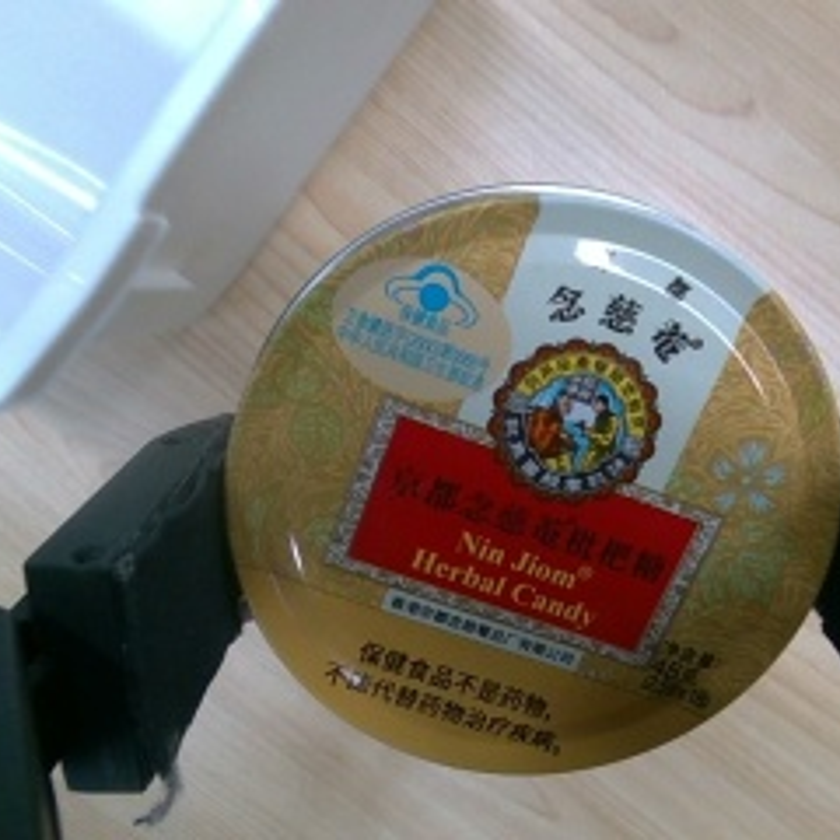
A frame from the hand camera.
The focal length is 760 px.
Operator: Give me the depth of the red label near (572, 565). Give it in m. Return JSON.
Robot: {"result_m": 0.074}
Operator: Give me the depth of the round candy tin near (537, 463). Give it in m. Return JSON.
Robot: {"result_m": 0.072}
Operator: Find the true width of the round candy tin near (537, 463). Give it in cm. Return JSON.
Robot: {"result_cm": 6.0}
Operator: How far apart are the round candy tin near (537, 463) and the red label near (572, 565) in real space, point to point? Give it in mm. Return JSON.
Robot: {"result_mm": 11}
